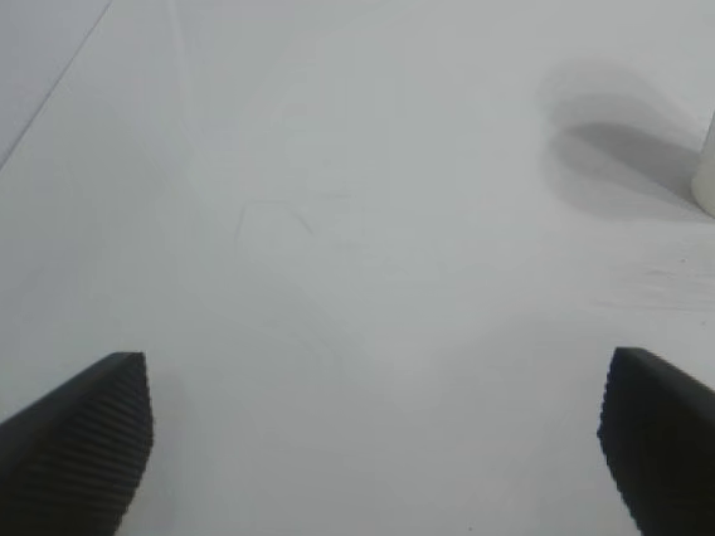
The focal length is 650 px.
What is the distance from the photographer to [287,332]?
16.24 inches

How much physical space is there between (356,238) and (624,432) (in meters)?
0.339

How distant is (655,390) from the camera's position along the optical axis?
0.338ft

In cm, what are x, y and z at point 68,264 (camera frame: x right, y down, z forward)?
(-19.6, -0.3, 45.3)

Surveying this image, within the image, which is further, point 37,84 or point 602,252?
point 37,84

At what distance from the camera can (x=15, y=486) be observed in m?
0.083

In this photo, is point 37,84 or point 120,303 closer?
point 120,303

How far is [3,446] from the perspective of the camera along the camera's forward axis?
89 mm

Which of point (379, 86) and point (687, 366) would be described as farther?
point (379, 86)

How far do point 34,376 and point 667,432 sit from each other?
15.64 inches

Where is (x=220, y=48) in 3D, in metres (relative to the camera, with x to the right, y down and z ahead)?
(-0.118, -0.191, 0.564)

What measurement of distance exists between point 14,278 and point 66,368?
84 millimetres

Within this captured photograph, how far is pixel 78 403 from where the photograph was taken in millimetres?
100

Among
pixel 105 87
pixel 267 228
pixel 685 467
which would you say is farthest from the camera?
pixel 105 87

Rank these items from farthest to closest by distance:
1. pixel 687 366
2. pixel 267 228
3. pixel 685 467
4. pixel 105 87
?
pixel 105 87 > pixel 267 228 > pixel 687 366 > pixel 685 467

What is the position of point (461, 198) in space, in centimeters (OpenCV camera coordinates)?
(7.4, -5.0, 45.9)

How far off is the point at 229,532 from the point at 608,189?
1.079 feet

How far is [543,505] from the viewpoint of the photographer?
34.6 cm

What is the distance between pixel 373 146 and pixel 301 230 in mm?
92

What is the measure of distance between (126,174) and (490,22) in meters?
0.330

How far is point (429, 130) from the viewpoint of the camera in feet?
1.627

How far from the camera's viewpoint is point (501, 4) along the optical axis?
22.46 inches

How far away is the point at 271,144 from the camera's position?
0.499 metres
